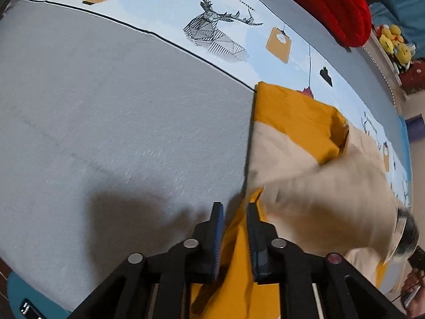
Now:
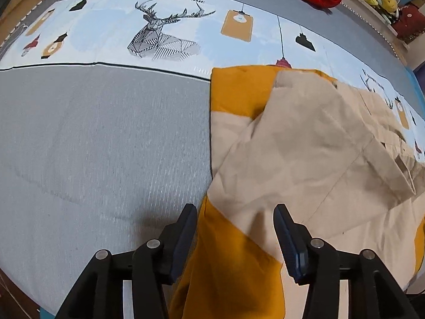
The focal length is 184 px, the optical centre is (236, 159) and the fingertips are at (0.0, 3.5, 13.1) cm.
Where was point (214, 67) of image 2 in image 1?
[261, 80]
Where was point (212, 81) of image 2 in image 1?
[258, 93]
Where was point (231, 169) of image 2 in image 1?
[271, 177]
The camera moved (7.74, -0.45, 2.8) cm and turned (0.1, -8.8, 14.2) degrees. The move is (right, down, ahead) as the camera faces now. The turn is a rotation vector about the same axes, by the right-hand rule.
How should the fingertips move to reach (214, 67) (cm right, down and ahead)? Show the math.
In image 1: (261, 80)
Lens distortion: large, but it mostly cancels out here
With the camera's turn undone = (261, 80) rotated by (-0.1, 8.8, -14.2) degrees = (269, 71)
Disparity in x = 269 - 214 = 55 px
Pixels from centre = 269 - 236 = 33 px
Depth = (focal length · move right - pixels from centre · move ahead) / disparity = (184 · 7.74 - 33 · 2.8) / 55 = (1424.16 - 92.4) / 55 = 1331.76 / 55 = 24.2 cm
Right of the camera ≈ -3.2 cm
Down from the camera ≈ -13.3 cm
Offset = (right, down, depth) - fingertips = (-3.2, -13.3, 24.2) - (0.0, 3.5, 13.1) = (-3.2, -16.8, 11.1) cm
Is that point where the fingertips would close? no
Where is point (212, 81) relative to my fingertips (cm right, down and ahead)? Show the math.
In image 1: (258, 93)
Lens distortion: small
With the camera's turn undone = (258, 93) rotated by (-0.1, 8.8, -14.2) degrees = (270, 85)
Disparity in x = 270 - 212 = 58 px
Pixels from centre = 270 - 236 = 34 px
Depth = (focal length · move right - pixels from centre · move ahead) / disparity = (184 · 7.74 - 34 · 2.8) / 58 = (1424.16 - 95.2) / 58 = 1328.96 / 58 = 22.9 cm
Right of the camera ≈ -3.2 cm
Down from the camera ≈ -10.4 cm
Offset = (right, down, depth) - fingertips = (-3.2, -10.4, 22.9) - (0.0, 3.5, 13.1) = (-3.2, -13.9, 9.8) cm
Is that point where the fingertips would close? no
